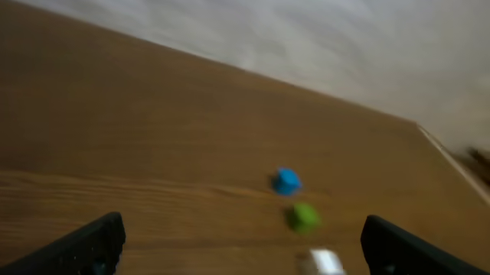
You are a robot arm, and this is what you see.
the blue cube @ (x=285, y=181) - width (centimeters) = 4.0
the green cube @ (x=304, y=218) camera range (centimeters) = 31.3
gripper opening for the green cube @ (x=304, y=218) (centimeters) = 4.1
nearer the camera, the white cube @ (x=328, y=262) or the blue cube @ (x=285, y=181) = white cube
